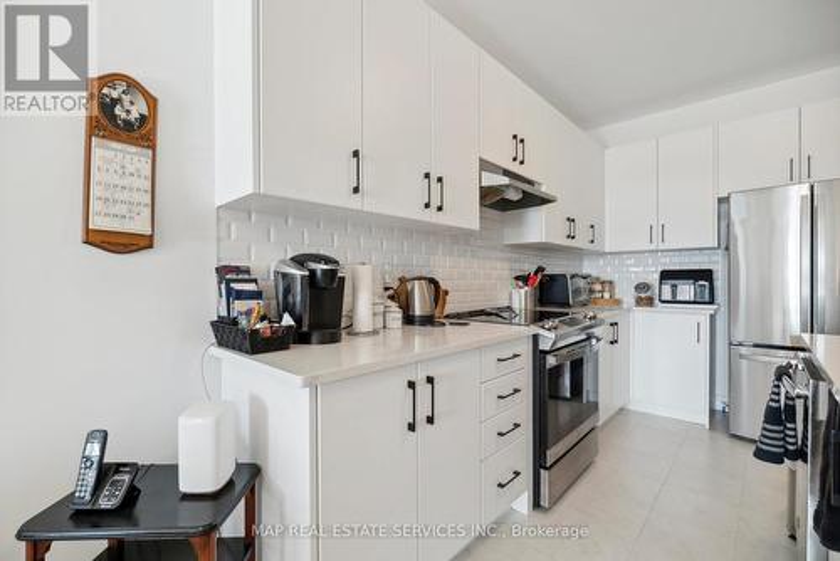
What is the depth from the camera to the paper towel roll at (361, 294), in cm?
159.6
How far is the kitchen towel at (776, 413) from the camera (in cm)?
132.5
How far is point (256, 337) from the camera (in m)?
1.185
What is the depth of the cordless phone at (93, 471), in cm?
90.7
